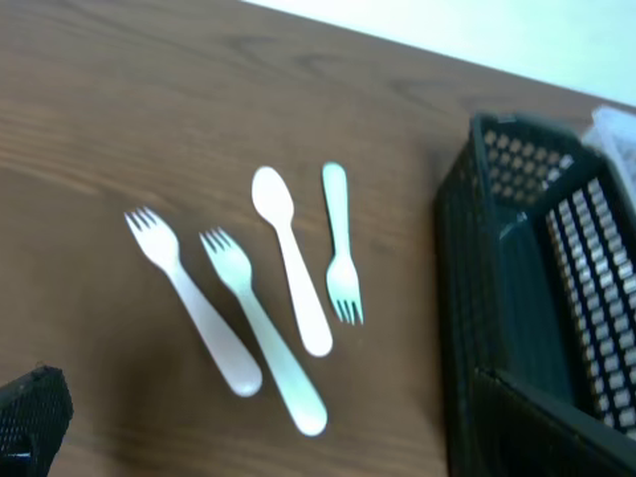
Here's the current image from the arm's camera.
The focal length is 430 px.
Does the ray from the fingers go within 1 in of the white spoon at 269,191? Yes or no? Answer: no
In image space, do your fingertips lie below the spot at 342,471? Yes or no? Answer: no
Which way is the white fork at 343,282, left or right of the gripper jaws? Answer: right
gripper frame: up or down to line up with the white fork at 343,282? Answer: down
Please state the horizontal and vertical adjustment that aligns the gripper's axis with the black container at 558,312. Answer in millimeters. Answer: 248 mm to the right / 142 mm down
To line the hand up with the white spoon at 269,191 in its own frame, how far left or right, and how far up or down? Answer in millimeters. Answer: 5 mm to the right / 53 mm down
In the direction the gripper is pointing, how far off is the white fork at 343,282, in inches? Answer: 8.4 in
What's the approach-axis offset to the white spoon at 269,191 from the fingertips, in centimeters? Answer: 27.5 cm
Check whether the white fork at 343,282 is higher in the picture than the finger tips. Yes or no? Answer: yes
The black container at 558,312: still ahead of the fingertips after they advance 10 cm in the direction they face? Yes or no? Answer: yes
